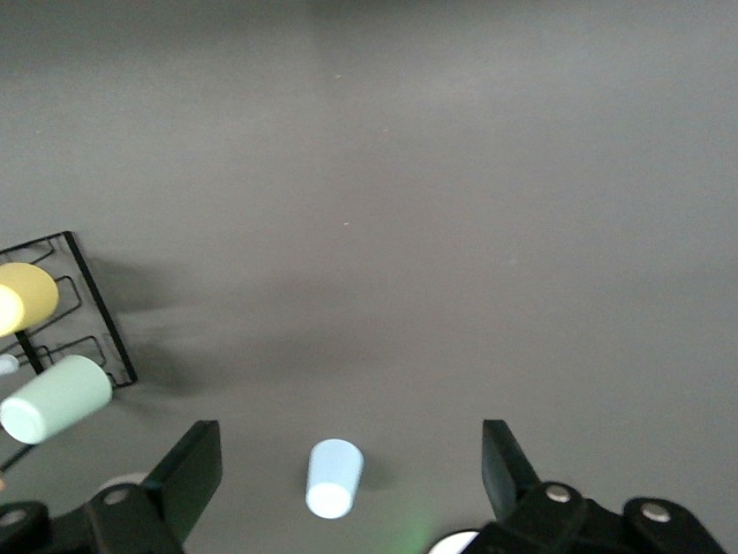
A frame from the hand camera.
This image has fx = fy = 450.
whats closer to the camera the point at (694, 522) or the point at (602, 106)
point at (694, 522)
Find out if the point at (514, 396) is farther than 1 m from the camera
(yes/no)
no
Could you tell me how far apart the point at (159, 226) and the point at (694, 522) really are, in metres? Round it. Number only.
0.60
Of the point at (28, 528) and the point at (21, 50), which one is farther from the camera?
point at (21, 50)
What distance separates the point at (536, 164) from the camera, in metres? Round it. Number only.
0.53
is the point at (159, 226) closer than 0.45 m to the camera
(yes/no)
no
